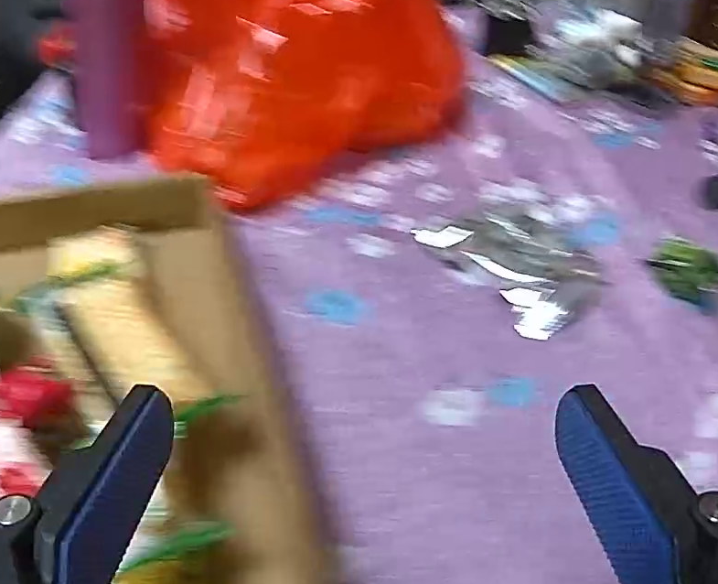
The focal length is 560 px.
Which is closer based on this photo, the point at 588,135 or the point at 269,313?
the point at 269,313

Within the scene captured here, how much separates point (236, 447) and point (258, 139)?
0.195m

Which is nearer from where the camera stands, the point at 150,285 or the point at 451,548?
the point at 451,548

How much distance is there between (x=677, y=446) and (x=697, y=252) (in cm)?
13.2

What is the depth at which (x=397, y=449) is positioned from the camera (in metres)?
0.248

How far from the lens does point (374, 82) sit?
37.3 cm

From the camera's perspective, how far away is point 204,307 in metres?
0.301

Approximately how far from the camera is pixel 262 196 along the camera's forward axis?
36.1 cm

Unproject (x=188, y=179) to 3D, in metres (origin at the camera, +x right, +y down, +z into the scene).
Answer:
(-0.104, -0.067, 0.327)

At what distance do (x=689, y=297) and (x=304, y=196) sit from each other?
266 millimetres

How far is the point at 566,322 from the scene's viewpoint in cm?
30.5

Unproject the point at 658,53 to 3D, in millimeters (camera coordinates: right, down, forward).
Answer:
(313, -241, 486)

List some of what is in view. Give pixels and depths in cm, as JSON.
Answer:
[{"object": "purple flowered tablecloth", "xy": [459, 335], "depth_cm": 29.8}]

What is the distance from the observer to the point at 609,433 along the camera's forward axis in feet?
0.309

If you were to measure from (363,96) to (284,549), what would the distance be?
0.952 feet

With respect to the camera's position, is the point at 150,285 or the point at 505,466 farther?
the point at 150,285

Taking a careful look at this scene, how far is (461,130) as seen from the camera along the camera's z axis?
0.442 meters

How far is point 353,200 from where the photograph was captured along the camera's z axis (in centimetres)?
38.1
